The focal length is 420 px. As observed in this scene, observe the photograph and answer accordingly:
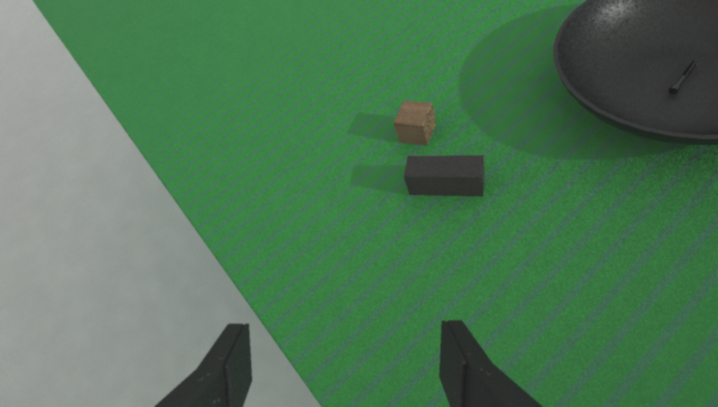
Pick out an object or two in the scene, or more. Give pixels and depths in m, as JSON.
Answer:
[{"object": "cube", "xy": [415, 122], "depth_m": 0.327}, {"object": "block", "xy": [445, 175], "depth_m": 0.291}, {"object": "bowl", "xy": [643, 65], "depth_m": 0.322}]

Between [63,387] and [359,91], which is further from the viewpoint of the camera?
[63,387]

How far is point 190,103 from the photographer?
1.559 ft

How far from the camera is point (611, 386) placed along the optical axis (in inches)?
8.64

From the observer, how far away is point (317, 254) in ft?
1.035

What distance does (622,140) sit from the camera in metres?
0.297

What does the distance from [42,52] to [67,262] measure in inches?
62.68

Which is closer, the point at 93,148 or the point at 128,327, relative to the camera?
the point at 128,327

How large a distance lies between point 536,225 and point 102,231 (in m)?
1.396

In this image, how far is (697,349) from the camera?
8.58 inches

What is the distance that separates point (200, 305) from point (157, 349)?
0.139 metres

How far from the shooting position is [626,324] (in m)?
0.233

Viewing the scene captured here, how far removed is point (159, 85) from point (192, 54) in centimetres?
5.9

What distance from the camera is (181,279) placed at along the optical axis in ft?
3.693

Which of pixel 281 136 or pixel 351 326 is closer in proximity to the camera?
pixel 351 326

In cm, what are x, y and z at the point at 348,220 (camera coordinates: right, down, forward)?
(-0.8, 1.3, 32.5)

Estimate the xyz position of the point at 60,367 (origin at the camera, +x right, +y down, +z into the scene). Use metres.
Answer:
(-0.772, 0.424, 1.078)

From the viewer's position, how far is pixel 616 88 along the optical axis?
317mm
